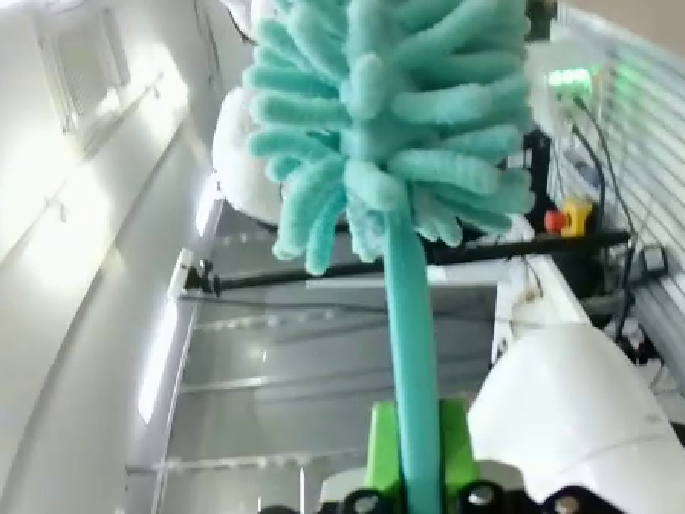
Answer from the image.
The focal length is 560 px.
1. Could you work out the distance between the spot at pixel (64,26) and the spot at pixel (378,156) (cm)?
313.7 centimeters
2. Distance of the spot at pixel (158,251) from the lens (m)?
3.740 meters
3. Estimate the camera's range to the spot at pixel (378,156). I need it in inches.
4.6 inches
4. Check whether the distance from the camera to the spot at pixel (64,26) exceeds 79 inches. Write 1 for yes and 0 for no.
1
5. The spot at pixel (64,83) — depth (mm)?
2556 millimeters
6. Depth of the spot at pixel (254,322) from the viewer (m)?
3.732 meters
